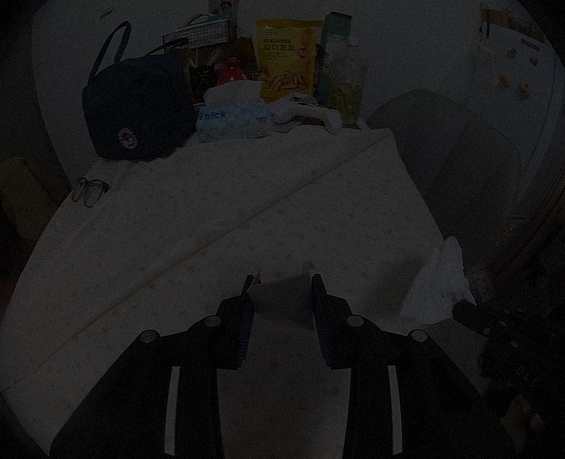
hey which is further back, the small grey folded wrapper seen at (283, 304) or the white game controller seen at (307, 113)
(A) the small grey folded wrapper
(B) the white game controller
B
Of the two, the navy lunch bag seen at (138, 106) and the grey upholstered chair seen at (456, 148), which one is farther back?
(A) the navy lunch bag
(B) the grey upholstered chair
B
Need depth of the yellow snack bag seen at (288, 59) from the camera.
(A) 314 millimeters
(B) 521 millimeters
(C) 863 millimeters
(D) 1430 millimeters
B
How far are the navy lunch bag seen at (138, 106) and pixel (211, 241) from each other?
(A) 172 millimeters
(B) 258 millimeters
B
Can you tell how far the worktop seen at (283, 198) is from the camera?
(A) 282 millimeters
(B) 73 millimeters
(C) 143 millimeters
A
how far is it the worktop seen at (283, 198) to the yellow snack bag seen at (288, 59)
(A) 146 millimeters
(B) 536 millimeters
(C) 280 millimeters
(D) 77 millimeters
B
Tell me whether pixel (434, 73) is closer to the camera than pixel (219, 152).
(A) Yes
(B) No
B
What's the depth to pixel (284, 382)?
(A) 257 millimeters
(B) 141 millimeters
B
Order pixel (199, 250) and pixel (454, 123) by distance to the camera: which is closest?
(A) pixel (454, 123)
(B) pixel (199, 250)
B
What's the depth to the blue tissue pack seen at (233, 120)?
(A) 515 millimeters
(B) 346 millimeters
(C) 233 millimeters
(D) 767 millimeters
B
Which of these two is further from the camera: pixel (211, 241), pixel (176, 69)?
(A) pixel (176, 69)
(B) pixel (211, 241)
A
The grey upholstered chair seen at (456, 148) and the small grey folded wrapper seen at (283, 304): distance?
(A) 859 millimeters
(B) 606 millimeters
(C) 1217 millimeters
B
